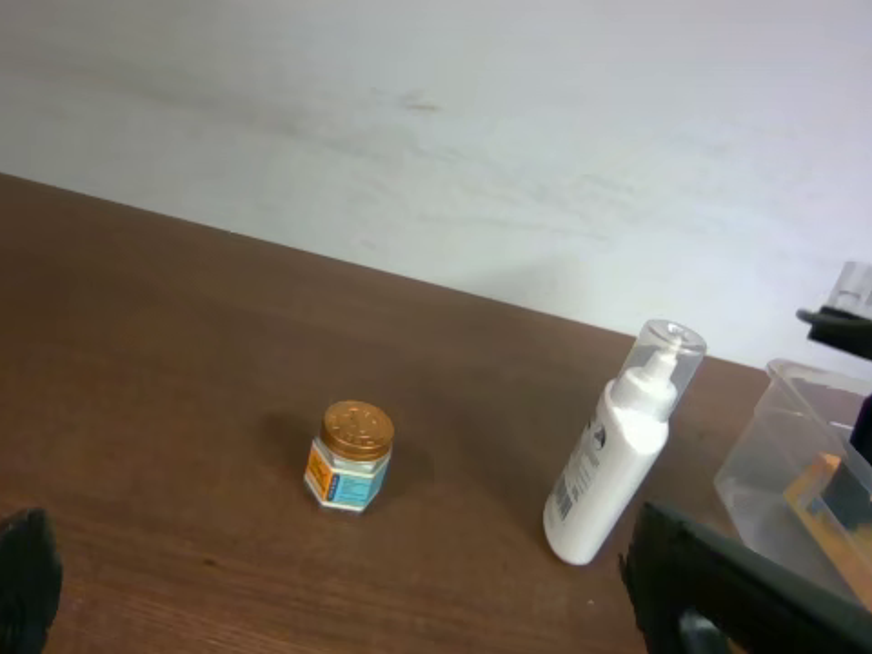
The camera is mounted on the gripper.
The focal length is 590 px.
Question: What's the along-axis gap between the gripper tips and the small gold-lidded jar? [inches]
Answer: 6.8 in

Question: From the wrist camera view, how far is the container at pixel x=822, y=516 from the fingertips? [inches]
Answer: 12.9 in

Question: Robot, how far forward along the tool axis is the white bottle from your fingertips? [inches]
Answer: 6.3 in

